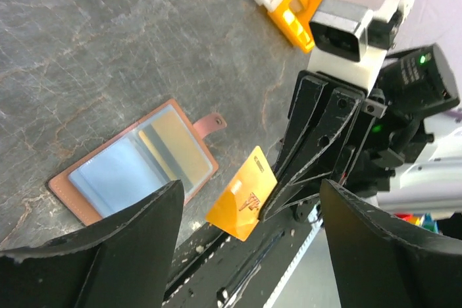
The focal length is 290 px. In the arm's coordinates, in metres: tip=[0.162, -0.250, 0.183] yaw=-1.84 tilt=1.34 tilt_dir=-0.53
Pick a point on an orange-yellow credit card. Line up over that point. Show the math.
Orange-yellow credit card: pixel (232, 215)
Where the gripper would land: (108, 214)
Gap right in the picture: about 0.025 m
Gap up in the picture: about -0.010 m
Picture right, in the arm's axes = (cos(yaw), sin(yaw)) = (cos(-1.84), sin(-1.84)) = (-0.266, -0.964)
Picture up, in the arm's axes = (-sin(yaw), cos(yaw)) = (0.964, -0.266)
Move = gap right * picture right + gap up * picture up = 0.025 * (-0.266, -0.964) + (-0.010) * (0.964, -0.266) = (-0.016, -0.021) m
New position = tip + move = (0.162, -0.250) + (-0.016, -0.021) = (0.146, -0.271) m
Distance to move = sqrt((-0.016)^2 + (-0.021)^2) = 0.026 m
Already lined up (within 0.02 m)? 0.026 >= 0.02, so no
